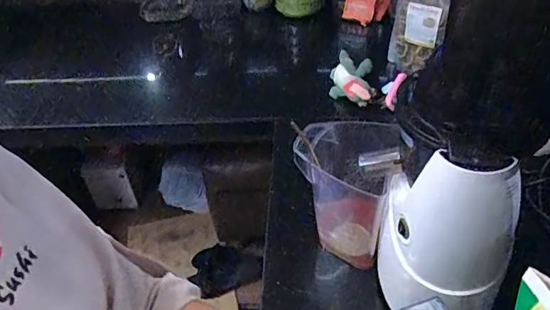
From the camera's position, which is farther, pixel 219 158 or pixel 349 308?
pixel 219 158

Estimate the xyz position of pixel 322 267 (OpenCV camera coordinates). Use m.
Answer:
(0.070, 0.167, 0.701)

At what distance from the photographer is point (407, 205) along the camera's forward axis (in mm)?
547

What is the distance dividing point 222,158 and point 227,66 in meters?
0.260

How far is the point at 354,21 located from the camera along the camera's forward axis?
120.8cm

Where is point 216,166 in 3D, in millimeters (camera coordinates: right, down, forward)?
(-157, 29, 1267)

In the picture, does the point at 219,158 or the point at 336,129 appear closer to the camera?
the point at 336,129

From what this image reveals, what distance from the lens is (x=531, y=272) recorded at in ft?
1.270

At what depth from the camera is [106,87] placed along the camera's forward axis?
1386 mm

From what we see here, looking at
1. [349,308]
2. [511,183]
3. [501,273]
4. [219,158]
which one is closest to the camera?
[511,183]

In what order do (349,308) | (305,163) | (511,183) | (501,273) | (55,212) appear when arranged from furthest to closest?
(349,308)
(305,163)
(501,273)
(511,183)
(55,212)

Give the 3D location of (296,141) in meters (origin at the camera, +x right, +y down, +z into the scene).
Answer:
(0.027, -0.017, 0.597)

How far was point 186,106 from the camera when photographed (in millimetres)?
1376

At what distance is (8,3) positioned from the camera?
1.158 meters

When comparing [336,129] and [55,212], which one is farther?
[336,129]

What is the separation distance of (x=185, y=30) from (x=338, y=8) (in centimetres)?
41.2

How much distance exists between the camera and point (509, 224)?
0.468m

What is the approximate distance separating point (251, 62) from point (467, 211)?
0.877m

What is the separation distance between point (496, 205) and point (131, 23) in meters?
1.079

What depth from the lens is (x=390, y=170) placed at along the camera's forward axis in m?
0.561

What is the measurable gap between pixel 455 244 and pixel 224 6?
34.94 inches

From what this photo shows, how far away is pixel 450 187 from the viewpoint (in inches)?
18.92

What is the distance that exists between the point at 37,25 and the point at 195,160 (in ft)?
1.733
